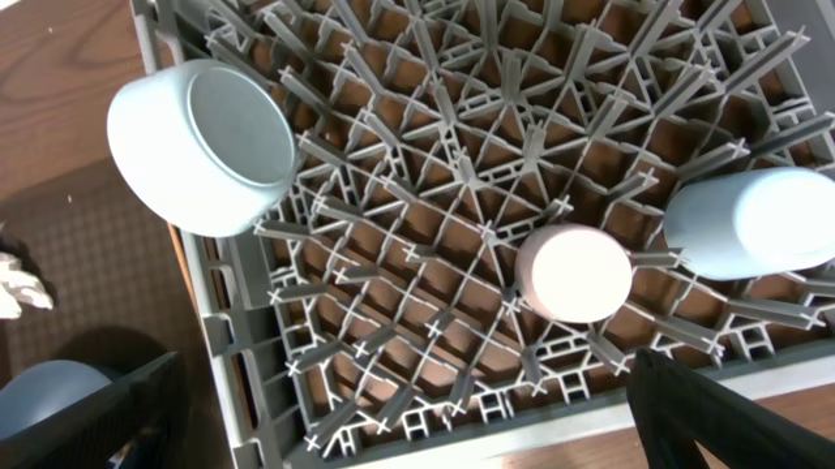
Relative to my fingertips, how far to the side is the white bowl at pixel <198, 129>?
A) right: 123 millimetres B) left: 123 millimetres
B
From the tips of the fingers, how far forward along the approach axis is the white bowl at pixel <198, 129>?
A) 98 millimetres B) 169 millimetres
B
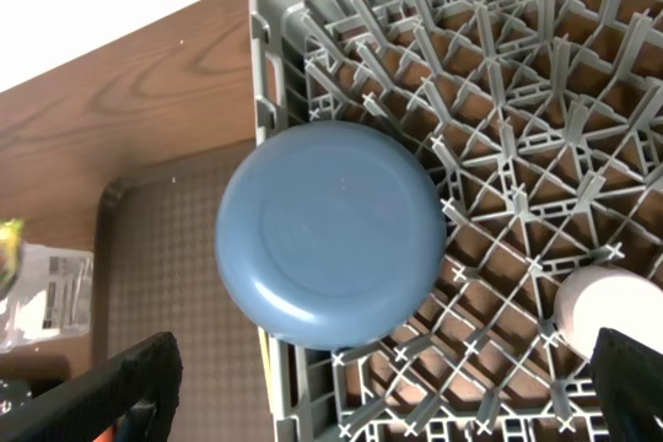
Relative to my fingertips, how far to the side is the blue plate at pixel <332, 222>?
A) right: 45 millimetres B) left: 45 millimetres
B
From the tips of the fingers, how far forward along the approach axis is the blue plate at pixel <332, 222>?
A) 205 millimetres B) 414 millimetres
A
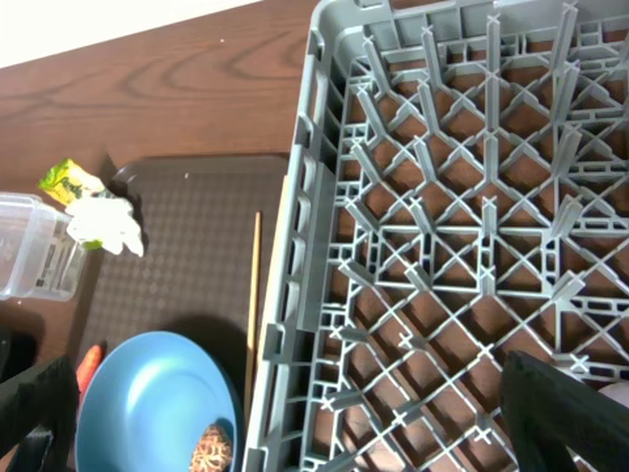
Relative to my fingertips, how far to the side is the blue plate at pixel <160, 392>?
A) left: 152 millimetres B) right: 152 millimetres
A
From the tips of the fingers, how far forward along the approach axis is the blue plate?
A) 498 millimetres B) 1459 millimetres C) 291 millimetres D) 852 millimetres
C
